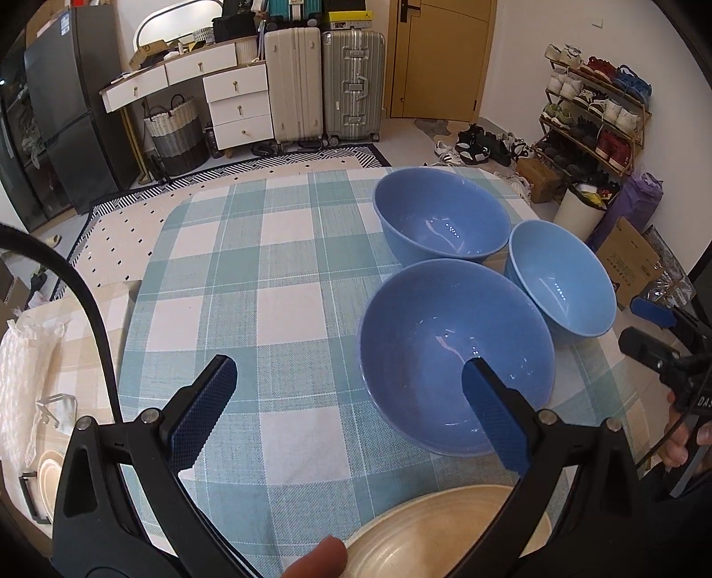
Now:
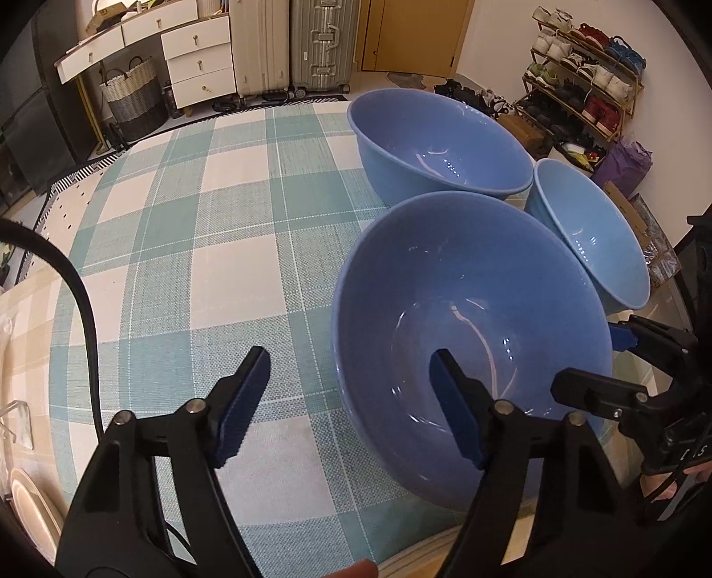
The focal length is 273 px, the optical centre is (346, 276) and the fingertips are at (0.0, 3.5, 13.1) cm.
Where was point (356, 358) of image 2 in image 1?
[374, 369]
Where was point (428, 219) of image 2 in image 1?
[425, 278]
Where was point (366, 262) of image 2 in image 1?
[381, 306]
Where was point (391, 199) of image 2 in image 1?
[404, 260]
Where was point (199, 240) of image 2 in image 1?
[262, 283]
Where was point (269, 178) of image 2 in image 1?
[314, 238]
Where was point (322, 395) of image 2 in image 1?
[349, 393]
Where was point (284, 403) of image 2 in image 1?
[322, 397]
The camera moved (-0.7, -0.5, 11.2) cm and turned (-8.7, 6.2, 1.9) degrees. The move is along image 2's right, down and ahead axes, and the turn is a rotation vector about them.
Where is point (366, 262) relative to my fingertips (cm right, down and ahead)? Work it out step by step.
Match in image 1: (381, 306)
Lens distortion: too large to triangulate
Depth ≈ 15.6 cm
Right of the camera = (x - centre x) × depth / focal length = (366 - 346) × 15.6 / 273 = 1.1 cm
Down from the camera = (y - centre y) × depth / focal length = (262 - 276) × 15.6 / 273 = -0.8 cm
Offset = (right, down, depth) - fingertips = (1.1, -0.8, 15.6) - (0.0, 3.5, 13.1) = (1.1, -4.3, 2.5) cm
Is that point where the fingertips would close? no
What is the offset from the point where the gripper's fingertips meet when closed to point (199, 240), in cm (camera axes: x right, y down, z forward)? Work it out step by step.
Match in image 1: (262, 283)
Lens distortion: too large to triangulate
Depth ≈ 26.6 cm
Right of the camera ≈ -16.1 cm
Down from the camera ≈ -3.9 cm
Offset = (right, down, depth) - fingertips = (-16.1, -3.9, 26.6) - (0.0, 3.5, 13.1) = (-16.1, -7.4, 13.5) cm
Is that point where the fingertips would close? no
